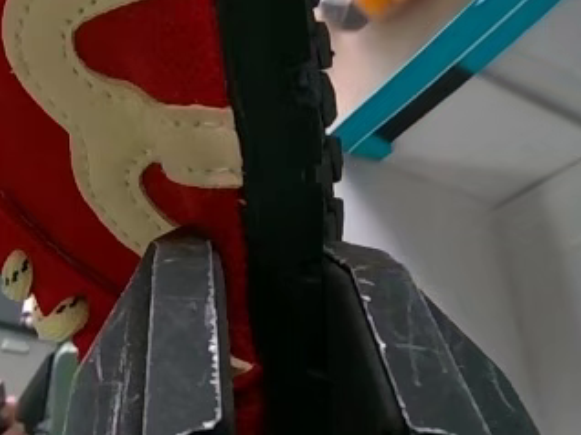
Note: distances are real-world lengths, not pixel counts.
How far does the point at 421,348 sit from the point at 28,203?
0.073 meters

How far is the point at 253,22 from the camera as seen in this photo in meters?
0.087

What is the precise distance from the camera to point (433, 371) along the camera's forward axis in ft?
0.230

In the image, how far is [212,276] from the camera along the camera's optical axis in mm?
79

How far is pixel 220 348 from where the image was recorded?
2.64 inches

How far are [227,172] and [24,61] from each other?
0.107 ft

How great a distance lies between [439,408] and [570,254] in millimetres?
369

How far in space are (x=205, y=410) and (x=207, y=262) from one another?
0.025 m

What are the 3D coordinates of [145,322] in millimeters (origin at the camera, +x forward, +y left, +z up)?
(71, 15, -11)

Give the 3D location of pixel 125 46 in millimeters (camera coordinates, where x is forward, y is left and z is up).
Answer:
(91, 21, 22)

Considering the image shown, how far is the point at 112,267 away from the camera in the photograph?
0.109 meters

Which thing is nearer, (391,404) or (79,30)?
(391,404)

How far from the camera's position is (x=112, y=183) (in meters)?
0.100

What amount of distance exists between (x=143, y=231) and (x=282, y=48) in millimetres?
32

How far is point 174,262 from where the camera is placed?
0.081m

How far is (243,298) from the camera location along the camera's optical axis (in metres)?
0.091

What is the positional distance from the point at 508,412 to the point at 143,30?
0.060 m

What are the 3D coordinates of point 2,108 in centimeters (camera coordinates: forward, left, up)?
(10.7, 4.4, 1.7)

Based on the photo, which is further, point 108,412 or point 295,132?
point 295,132

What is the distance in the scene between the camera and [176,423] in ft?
0.195
